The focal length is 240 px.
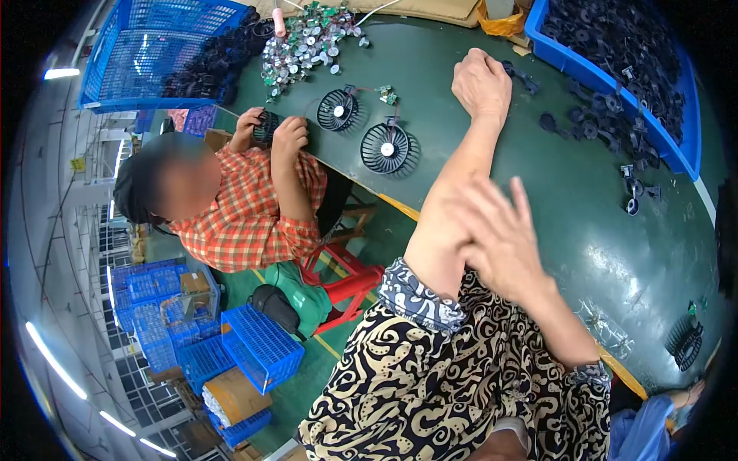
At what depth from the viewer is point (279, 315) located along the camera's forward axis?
34.43 inches

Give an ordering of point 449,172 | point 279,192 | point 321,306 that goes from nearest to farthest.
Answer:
point 449,172 → point 279,192 → point 321,306

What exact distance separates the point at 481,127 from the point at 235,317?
1.991m

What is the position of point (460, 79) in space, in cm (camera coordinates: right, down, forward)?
(12.9, -23.5, 27.0)

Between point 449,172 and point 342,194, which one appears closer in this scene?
point 449,172

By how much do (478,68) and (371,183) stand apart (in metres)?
0.276

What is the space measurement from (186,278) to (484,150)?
2.878m

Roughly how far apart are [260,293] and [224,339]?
129.5 cm

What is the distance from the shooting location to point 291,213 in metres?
0.538

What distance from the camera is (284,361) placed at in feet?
4.789

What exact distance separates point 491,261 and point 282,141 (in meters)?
0.441

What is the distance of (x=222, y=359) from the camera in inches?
81.54

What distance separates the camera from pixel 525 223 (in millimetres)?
237

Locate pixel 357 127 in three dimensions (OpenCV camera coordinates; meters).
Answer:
(-0.030, -0.219, 0.426)

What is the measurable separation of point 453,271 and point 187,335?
3.071 m

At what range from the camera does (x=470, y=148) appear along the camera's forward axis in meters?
0.257

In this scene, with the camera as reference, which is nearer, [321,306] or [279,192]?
[279,192]

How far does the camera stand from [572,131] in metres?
0.227

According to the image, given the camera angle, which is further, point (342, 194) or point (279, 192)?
point (342, 194)

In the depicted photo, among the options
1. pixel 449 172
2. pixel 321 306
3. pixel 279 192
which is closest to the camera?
pixel 449 172

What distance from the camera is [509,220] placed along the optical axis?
0.759 ft

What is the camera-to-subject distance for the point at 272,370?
4.688 ft

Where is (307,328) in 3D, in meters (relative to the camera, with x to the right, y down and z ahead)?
(-0.259, 0.353, 0.877)
